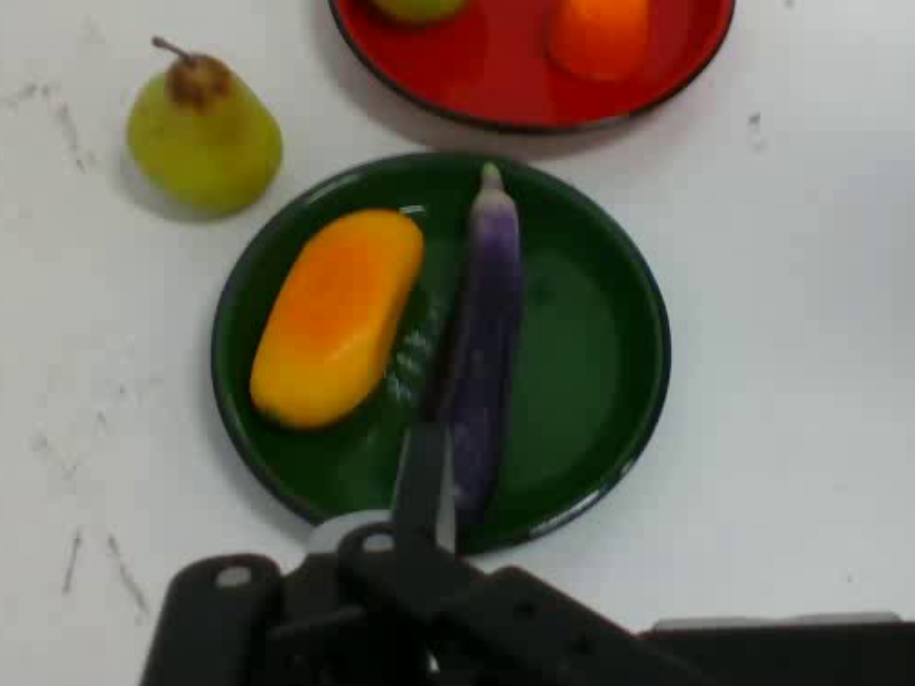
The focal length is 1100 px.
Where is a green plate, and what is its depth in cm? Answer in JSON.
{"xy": [592, 370], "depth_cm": 55.5}
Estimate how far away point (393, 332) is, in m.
0.544
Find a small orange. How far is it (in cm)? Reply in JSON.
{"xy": [599, 30], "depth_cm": 61.6}
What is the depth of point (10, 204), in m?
0.590
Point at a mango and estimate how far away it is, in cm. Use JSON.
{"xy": [321, 361], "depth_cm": 50.1}
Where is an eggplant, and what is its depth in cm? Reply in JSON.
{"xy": [482, 337], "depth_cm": 52.2}
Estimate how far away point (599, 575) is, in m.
0.511
